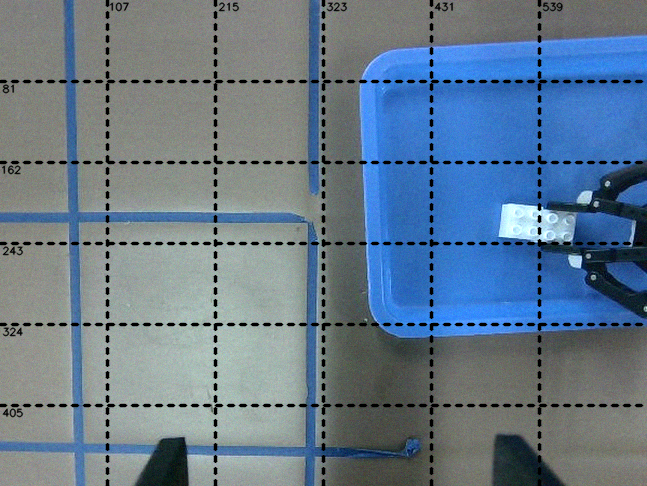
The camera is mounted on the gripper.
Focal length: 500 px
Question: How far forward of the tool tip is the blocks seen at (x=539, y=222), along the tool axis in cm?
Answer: ~32.1 cm.

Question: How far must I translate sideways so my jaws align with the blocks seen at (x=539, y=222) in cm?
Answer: 21.0 cm right.

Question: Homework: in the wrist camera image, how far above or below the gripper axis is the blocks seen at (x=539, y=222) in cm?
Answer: 6.1 cm up.

